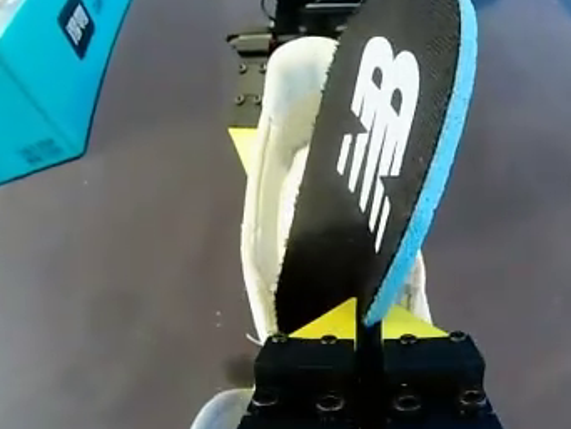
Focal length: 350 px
The depth of the surface at (202, 129) exceeds that of the surface at (363, 247) by 178 millimeters.
Between the surface at (423, 44) and the surface at (284, 126), the one that lies farther from the camera is the surface at (284, 126).
Seen from the camera, of the surface at (329, 343) and the surface at (261, 207) the further one is the surface at (261, 207).
